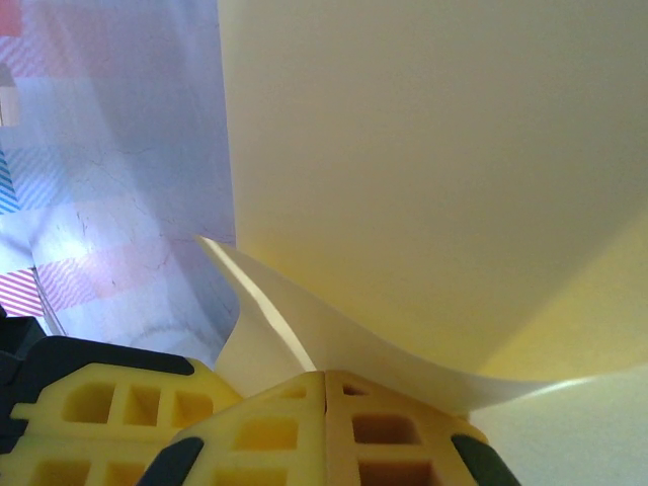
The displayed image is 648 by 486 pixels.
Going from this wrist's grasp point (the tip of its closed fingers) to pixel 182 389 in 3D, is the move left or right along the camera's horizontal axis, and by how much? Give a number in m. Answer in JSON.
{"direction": "left", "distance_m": 0.038}

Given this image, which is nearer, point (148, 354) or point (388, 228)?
point (388, 228)

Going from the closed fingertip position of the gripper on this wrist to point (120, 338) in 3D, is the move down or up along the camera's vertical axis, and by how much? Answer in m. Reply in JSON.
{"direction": "down", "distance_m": 0.025}

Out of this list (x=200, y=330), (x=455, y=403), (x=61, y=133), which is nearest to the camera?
(x=455, y=403)

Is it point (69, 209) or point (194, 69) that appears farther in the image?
point (69, 209)

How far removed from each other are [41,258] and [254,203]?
1.556 ft

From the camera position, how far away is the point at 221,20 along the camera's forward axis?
9.2 cm

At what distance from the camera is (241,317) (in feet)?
0.372

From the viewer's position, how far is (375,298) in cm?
7.7

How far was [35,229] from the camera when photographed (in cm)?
42.6

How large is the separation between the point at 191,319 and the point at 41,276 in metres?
0.469

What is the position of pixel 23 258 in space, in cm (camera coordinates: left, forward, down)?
(43.3, 57.7, 2.1)

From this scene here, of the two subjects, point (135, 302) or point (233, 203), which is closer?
point (233, 203)

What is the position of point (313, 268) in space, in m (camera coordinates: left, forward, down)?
(0.001, 0.089, 0.005)

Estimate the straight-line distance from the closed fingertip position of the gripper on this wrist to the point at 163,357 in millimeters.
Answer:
48

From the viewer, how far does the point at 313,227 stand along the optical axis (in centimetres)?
8.6

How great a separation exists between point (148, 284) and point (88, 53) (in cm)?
10.1

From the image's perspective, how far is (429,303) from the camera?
0.221 ft

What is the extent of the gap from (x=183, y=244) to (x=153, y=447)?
2.70 inches

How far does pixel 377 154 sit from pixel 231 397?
0.261ft

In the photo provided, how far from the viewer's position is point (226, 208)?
11.2 centimetres

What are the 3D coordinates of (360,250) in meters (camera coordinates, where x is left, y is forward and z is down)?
(-0.008, 0.077, 0.001)

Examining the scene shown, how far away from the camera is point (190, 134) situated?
0.116 metres

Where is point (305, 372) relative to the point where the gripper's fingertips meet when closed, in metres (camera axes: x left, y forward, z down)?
(0.005, 0.005, -0.004)

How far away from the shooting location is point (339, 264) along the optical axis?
0.082 m

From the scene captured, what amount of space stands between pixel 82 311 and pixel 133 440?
29.3cm

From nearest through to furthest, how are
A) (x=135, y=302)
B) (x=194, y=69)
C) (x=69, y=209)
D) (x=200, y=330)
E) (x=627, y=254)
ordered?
(x=627, y=254)
(x=194, y=69)
(x=200, y=330)
(x=135, y=302)
(x=69, y=209)
